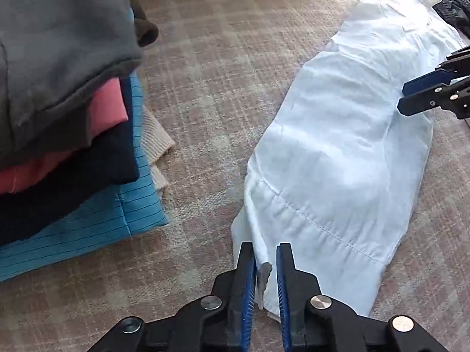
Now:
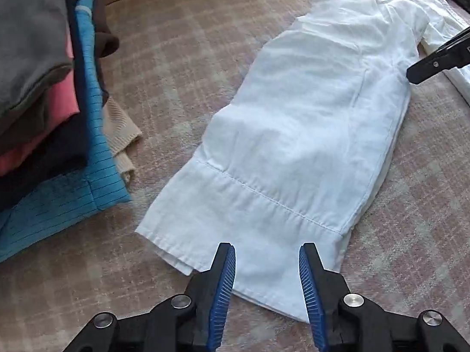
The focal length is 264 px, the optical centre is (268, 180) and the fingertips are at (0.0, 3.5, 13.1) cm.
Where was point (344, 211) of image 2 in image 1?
[387, 242]
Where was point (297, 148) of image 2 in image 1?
[345, 176]
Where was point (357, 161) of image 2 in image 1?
[397, 196]
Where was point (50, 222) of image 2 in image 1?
[66, 246]
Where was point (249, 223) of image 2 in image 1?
[300, 251]
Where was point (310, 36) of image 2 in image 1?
[347, 59]
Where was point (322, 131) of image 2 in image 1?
[363, 161]
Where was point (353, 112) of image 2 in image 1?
[387, 145]
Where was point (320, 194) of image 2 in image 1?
[367, 225]
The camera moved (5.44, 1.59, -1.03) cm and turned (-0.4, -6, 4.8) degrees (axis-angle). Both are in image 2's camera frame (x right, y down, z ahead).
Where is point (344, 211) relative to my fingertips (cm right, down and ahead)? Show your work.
Same point in image 1: (387, 242)
Lens distortion: too large to triangulate
Estimated depth: about 18.0 cm
Right of the camera: about 5.4 cm
Down from the camera: about 2.2 cm
From the fingertips = (right, down, depth) - fingertips = (5.4, 2.2, 18.0) - (0.0, 3.5, 13.1) = (5.4, -1.3, 4.9) cm
Is that point where the fingertips would close? no
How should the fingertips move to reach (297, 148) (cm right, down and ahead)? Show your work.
Same point in image 1: (345, 176)
Lens distortion: small
With the camera's turn undone = (345, 176) rotated by (0.4, 6, -4.8) degrees = (375, 166)
Parallax in x = 375 - 297 = 78 px
Pixels from centre = 375 - 268 = 107 px
Depth = (focal length * move right - pixels from centre * move ahead) / parallax = (264 * 5.44 - 107 * (-1.03)) / 78 = (1436.16 - (-110.21)) / 78 = 1546.37 / 78 = 19.8 cm
Right of the camera = (x - centre x) * depth / focal length = (297 - 268) * 19.8 / 264 = 2.2 cm
Down from the camera = (y - centre y) * depth / focal length = (148 - 180) * 19.8 / 264 = -2.4 cm
From the fingertips = (right, down, depth) - fingertips = (2.2, -2.4, 19.8) - (0.0, 3.5, 13.1) = (2.2, -5.9, 6.7) cm
Is that point where the fingertips would close? no
